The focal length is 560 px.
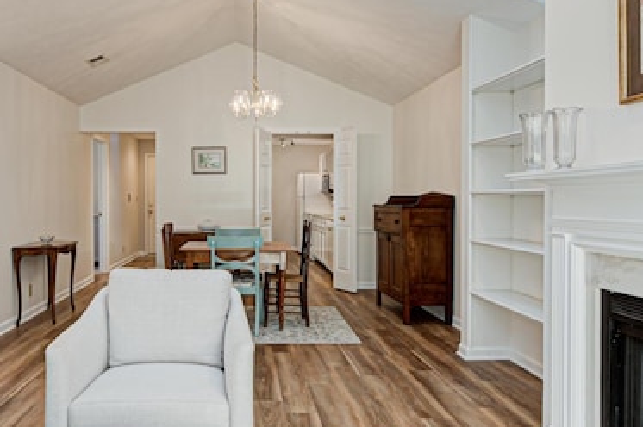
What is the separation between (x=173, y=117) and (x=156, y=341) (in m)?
5.19

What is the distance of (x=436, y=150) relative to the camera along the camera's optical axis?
233 inches

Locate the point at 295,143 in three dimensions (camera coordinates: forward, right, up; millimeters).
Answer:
(10966, -543, 1370)

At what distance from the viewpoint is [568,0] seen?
2668mm

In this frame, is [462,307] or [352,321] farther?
[352,321]

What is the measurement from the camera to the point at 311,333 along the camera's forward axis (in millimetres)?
4986

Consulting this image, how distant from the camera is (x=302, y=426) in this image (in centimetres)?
297

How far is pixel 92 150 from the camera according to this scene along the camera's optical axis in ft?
24.9

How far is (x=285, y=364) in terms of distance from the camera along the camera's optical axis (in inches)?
160

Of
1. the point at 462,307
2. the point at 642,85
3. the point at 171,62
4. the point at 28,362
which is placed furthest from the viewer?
the point at 171,62

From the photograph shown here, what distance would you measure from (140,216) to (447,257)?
25.5 ft

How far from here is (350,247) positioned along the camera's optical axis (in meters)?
7.10

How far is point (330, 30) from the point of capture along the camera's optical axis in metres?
5.59

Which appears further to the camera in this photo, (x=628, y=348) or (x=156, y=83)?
(x=156, y=83)

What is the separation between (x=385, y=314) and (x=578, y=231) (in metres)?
3.57

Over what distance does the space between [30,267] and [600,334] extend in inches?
194

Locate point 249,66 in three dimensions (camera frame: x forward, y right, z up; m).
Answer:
(7.30, -0.97, 1.95)

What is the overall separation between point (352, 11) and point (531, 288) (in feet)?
8.82

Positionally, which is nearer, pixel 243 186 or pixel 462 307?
pixel 462 307

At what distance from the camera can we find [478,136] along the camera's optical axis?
4436 millimetres

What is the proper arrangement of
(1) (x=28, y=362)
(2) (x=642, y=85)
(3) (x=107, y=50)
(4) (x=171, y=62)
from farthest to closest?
(4) (x=171, y=62)
(3) (x=107, y=50)
(1) (x=28, y=362)
(2) (x=642, y=85)

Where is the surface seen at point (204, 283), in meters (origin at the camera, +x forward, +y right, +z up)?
(2.62, -0.56, -0.33)

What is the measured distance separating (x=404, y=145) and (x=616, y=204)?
192 inches
